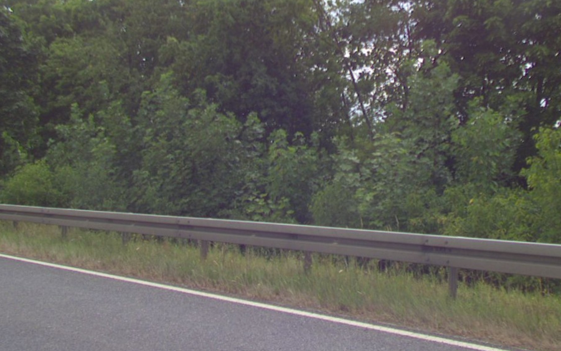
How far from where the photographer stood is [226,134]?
12508 millimetres

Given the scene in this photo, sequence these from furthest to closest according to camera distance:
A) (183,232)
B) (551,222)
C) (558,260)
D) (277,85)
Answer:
(277,85) → (183,232) → (551,222) → (558,260)

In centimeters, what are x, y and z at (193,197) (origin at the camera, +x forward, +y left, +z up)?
(1242, 174, -43)

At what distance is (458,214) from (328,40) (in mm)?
10495

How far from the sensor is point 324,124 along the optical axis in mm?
21724

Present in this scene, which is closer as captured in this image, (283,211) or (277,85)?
(283,211)

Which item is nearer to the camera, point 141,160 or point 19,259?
point 19,259

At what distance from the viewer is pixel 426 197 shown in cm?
951

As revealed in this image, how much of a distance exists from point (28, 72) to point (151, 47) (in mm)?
5215

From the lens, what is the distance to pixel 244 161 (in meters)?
12.6

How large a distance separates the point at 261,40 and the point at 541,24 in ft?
30.5

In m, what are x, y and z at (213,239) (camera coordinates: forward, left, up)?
(8.53, 0.92, -0.85)

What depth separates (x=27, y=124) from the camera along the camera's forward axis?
1880 cm

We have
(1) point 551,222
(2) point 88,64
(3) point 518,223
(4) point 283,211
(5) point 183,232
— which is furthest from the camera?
(2) point 88,64

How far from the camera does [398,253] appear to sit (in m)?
6.64

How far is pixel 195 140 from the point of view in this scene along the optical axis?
42.4ft

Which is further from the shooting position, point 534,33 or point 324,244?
point 534,33

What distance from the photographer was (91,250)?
34.4 feet

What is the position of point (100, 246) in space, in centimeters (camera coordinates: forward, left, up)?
(1056, 306, -117)

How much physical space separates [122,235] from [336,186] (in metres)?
4.16

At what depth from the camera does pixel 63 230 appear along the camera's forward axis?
11.9 m

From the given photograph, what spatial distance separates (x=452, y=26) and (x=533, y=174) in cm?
730

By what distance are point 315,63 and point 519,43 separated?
6.62m
